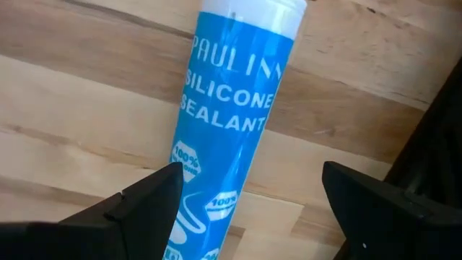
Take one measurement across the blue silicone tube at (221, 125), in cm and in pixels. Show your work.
Real span ≈ 4.4 cm
Opposite edges: (179, 111), (259, 138)
Span in pixels = √((259 - 179)² + (138 - 111)²) = 84 px
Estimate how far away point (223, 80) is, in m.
0.104
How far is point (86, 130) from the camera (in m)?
0.160
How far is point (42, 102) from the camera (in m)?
0.151
